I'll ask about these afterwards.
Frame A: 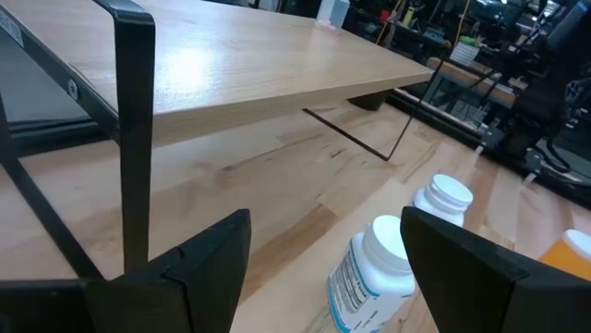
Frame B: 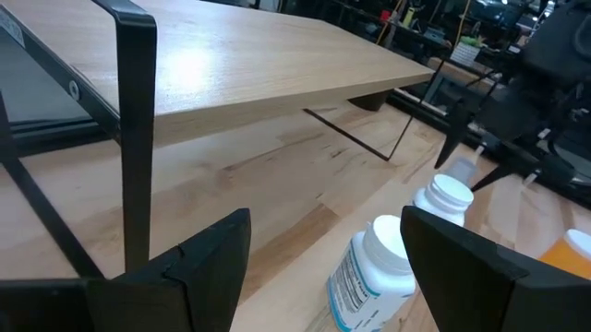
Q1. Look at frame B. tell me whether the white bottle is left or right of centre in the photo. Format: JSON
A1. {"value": "right"}

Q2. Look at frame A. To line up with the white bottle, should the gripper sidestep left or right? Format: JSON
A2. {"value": "right"}

